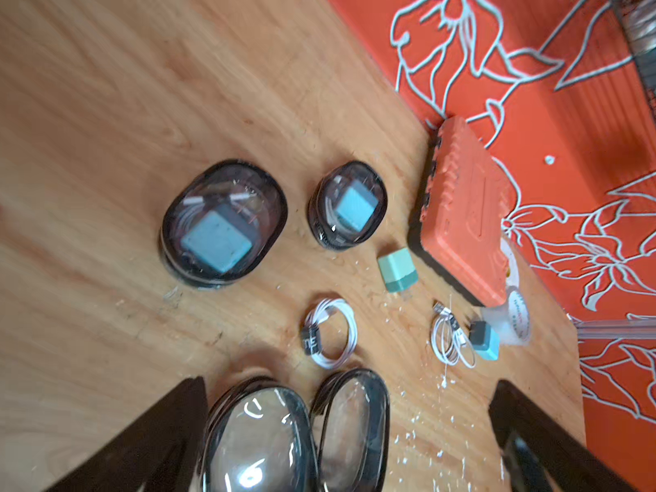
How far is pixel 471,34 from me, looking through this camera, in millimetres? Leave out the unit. 375
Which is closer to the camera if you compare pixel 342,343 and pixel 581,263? pixel 342,343
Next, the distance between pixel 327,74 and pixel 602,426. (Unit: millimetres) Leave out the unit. 1000
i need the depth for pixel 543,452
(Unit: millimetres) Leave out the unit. 65
